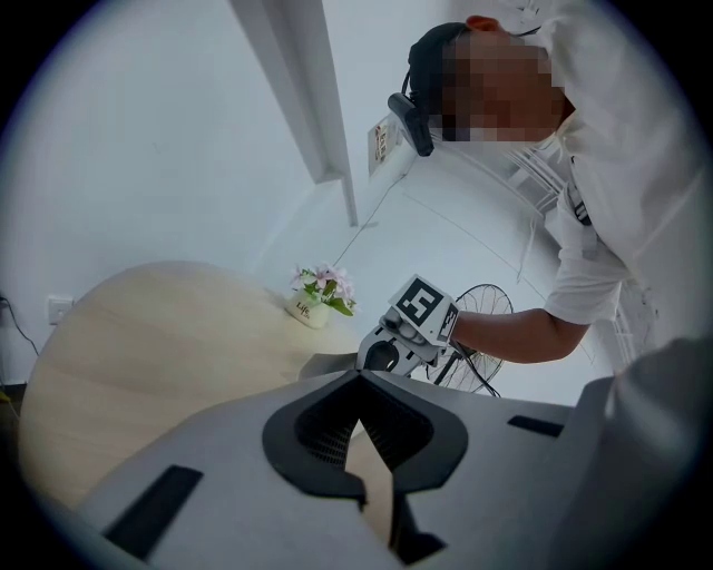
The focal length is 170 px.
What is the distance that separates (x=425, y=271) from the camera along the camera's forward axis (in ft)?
5.224

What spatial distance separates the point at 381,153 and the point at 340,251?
0.956 m

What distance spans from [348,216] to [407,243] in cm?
66.2

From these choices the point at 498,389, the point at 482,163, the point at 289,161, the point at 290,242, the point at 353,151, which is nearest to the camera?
the point at 289,161

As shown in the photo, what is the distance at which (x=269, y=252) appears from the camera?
91.6cm

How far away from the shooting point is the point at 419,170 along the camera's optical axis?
5.575ft

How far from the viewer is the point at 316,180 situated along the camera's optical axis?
0.900 m

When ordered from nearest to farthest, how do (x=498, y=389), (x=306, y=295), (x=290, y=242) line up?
1. (x=306, y=295)
2. (x=290, y=242)
3. (x=498, y=389)

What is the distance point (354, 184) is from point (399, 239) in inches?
31.90

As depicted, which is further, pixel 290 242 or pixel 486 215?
pixel 486 215

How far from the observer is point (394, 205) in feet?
5.503

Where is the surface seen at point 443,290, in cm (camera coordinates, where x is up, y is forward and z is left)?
(-3.7, 155.9, -86.5)

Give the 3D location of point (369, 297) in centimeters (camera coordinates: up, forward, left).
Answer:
(-11.1, 160.3, -12.0)

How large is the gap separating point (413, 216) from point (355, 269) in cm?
84.6

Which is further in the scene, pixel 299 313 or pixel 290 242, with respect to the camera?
pixel 290 242

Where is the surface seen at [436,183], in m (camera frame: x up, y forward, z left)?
(1.207, 1.673, -0.925)

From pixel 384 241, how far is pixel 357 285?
53.1 cm

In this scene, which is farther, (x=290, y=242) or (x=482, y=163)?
(x=482, y=163)

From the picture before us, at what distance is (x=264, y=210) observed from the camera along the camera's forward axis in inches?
28.36

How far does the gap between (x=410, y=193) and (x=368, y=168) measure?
0.858 meters

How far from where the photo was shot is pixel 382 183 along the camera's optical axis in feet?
4.597

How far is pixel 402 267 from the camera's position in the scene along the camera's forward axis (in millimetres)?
1610

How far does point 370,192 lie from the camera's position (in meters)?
1.289
